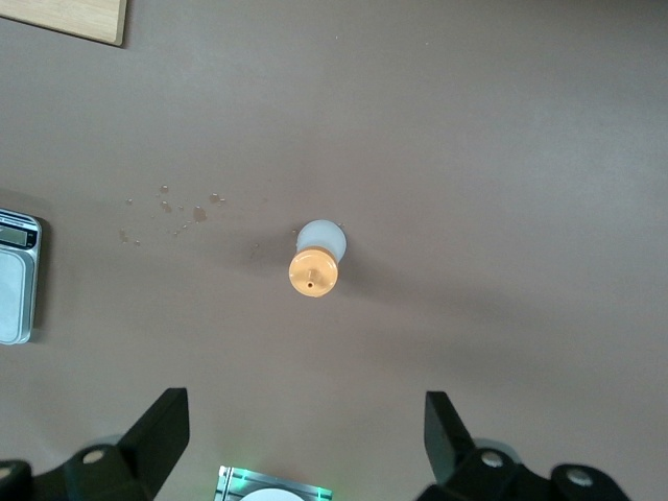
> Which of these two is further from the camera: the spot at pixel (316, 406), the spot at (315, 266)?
spot at pixel (316, 406)
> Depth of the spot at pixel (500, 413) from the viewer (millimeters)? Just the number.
647
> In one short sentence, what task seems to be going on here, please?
The task isn't clear, though the robot may be about to pick something up or wipe the wet surface.
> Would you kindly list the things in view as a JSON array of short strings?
["small pale container with an orange top", "device with a small display at the left edge", "light wooden piece at the top left", "green-blue object with a white round part at the bottom edge", "drops of liquid", "two black gripper fingers", "grey surface"]
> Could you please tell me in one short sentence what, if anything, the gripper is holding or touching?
The gripper does not appear to be holding or touching anything.
